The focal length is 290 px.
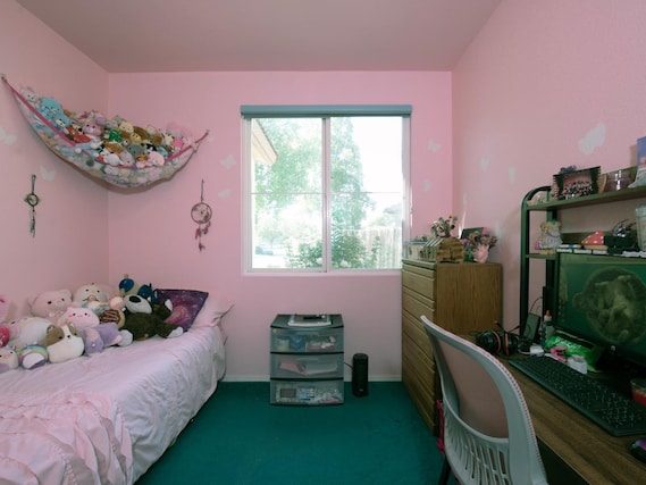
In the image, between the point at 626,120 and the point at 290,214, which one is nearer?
the point at 626,120

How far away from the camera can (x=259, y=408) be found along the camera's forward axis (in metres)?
2.15

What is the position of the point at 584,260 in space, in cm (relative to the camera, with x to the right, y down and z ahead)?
(103, 7, 112)

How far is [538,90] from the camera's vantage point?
151cm

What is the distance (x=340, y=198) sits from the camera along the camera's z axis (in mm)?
2590

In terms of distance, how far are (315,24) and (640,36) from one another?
168 centimetres

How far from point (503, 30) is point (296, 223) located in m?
1.96

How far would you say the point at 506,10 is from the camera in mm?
1717

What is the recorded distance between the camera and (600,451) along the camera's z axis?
26.8 inches

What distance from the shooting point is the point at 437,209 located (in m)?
2.51

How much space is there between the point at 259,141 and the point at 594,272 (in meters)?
2.45

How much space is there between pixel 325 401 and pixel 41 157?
2.61 meters

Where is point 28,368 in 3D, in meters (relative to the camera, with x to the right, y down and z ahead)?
(-1.53, 0.66, 1.53)

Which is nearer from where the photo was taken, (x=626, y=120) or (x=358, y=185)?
(x=626, y=120)

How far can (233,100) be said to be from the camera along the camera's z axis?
2487 millimetres

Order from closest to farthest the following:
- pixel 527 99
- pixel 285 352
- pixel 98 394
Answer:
pixel 98 394, pixel 527 99, pixel 285 352

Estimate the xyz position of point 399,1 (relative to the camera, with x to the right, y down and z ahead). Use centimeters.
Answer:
(47, -148, 176)

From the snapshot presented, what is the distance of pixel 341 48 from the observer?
7.15 ft

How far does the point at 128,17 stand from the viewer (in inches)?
75.2

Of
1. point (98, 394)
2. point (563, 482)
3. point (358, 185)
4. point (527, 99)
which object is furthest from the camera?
point (358, 185)

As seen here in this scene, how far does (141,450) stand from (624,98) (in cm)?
258

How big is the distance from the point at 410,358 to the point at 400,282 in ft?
2.02
